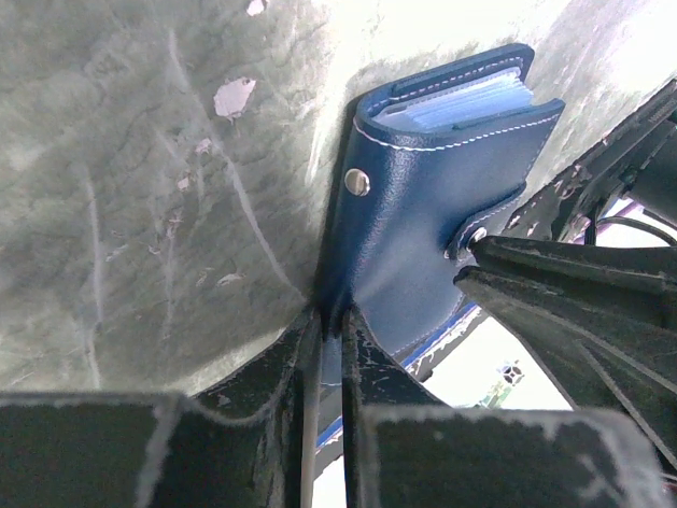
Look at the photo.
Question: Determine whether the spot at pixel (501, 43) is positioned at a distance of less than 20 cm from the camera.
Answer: yep

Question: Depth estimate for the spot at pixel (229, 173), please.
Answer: 9.4 cm

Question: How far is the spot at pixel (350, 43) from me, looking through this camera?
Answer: 9.4 cm

